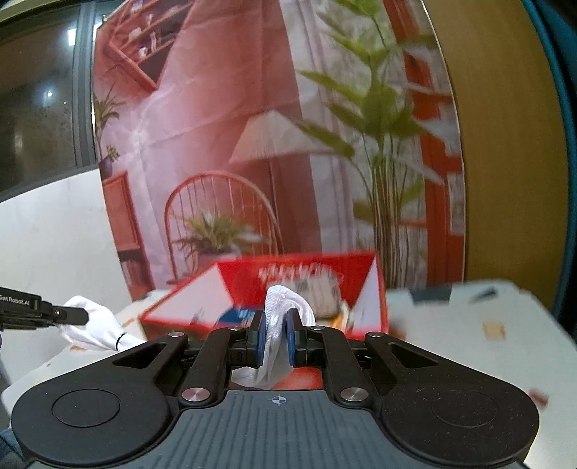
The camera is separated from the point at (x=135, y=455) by 3.4cm.
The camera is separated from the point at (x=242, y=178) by 70.9cm.
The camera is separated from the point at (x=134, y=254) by 94.6cm.
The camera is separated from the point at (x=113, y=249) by 112.6cm.
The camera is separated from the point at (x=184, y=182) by 77.4cm.
